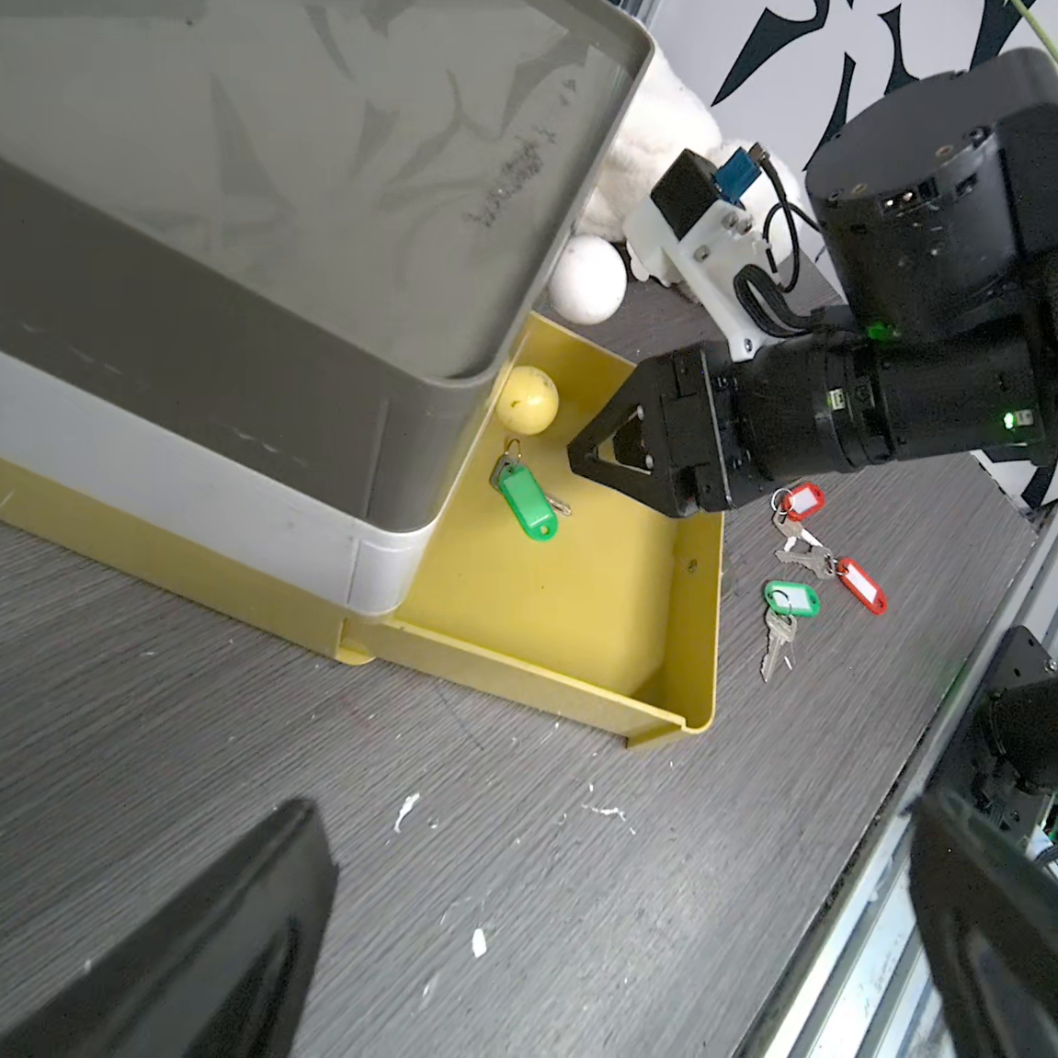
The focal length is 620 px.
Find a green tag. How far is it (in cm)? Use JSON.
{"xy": [515, 481], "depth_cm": 36.6}
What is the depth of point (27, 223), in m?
0.12
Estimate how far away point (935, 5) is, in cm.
57.9
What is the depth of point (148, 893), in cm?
23.1
